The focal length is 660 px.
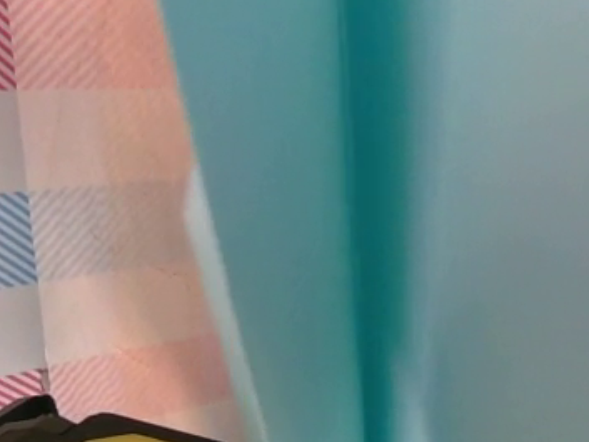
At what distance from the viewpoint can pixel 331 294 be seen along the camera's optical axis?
90mm

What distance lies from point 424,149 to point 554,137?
19mm

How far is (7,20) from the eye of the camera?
1.793 feet

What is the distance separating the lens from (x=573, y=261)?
66 millimetres

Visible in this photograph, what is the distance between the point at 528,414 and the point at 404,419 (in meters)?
0.02

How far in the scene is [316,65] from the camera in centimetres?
8.8

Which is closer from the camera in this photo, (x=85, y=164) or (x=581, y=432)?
(x=581, y=432)

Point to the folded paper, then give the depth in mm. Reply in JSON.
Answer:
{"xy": [531, 182], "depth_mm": 68}

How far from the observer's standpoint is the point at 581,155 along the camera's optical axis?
2.55 inches

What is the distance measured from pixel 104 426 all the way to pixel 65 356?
1.136 ft

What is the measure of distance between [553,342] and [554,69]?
1.13 inches

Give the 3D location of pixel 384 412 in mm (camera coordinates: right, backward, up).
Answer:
(13, -93, -28)

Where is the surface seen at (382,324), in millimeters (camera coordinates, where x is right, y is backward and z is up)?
(13, -93, -15)

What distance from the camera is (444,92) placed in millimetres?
78

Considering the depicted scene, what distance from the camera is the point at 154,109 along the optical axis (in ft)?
0.75

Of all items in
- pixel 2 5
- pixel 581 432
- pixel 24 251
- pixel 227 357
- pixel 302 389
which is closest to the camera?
pixel 581 432

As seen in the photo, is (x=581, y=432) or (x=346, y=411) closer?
(x=581, y=432)

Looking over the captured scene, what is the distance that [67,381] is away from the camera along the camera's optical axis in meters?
0.50
